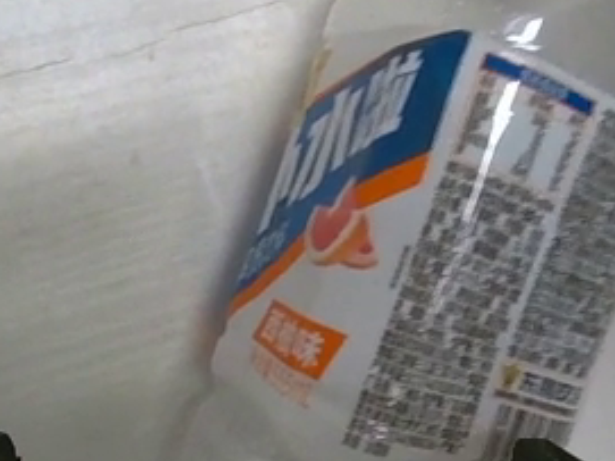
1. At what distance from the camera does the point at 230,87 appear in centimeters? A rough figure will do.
19
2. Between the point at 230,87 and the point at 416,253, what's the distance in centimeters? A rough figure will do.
6
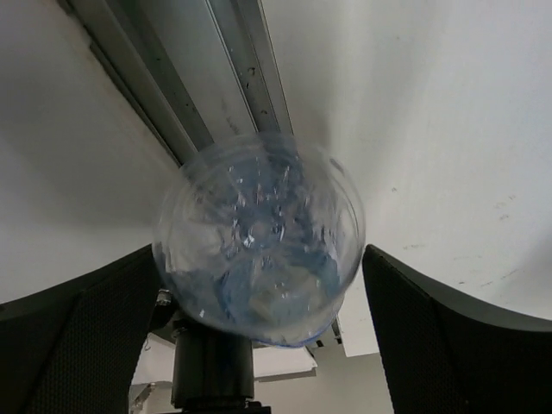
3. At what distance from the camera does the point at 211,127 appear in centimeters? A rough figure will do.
12
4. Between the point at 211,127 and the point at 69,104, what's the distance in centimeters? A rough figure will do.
4
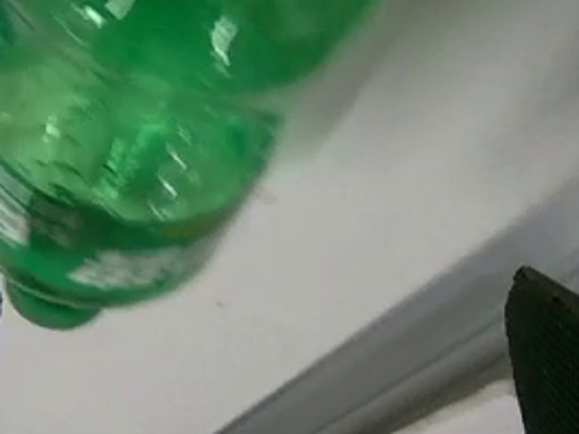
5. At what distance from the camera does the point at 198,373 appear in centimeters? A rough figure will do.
33
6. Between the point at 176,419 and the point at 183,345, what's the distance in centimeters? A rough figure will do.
7
